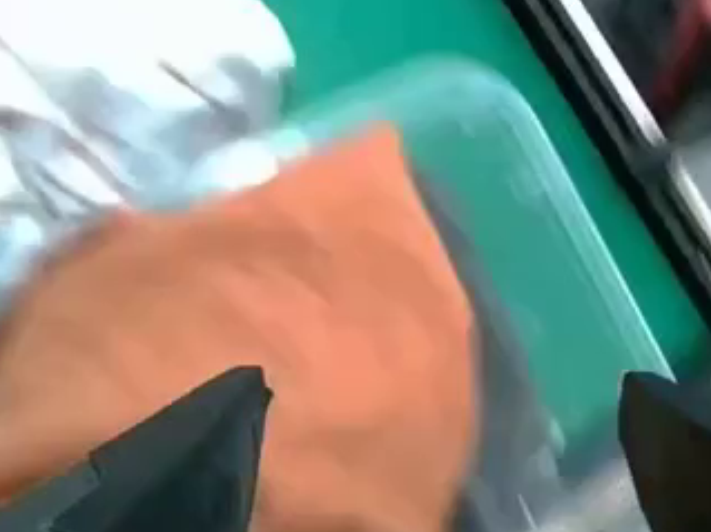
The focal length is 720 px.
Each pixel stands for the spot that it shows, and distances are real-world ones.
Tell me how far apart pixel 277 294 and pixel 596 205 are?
27.7 centimetres

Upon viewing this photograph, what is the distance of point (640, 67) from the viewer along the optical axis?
114.1 centimetres

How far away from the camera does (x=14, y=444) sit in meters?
0.178

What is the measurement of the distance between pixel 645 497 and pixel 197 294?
0.403 ft

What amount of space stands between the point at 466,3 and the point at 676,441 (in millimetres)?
376

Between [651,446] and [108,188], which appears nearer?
[651,446]

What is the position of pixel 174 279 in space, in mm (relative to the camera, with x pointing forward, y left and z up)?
(187, 46, -4)

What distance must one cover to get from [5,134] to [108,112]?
0.134 ft

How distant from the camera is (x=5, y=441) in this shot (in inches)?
7.03

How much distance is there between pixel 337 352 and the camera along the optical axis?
18.1 cm

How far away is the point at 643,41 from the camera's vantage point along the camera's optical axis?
116.1 cm

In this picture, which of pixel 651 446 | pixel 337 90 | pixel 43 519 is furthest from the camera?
pixel 337 90

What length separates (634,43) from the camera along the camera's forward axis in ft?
3.895

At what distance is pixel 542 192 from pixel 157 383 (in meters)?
0.153

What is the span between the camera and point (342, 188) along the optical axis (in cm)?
19.4

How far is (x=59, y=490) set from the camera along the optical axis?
6.8 cm

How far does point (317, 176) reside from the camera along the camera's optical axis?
19.6 cm

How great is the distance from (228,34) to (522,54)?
18.4 cm

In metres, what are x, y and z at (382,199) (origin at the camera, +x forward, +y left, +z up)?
(0.195, -0.007, 0.018)

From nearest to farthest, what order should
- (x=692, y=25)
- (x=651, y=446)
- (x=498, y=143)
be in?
(x=651, y=446) < (x=498, y=143) < (x=692, y=25)

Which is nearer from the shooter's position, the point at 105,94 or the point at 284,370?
the point at 284,370

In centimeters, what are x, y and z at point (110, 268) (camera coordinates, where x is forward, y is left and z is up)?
(18.9, 6.3, -0.1)

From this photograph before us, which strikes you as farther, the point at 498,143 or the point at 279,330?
the point at 498,143
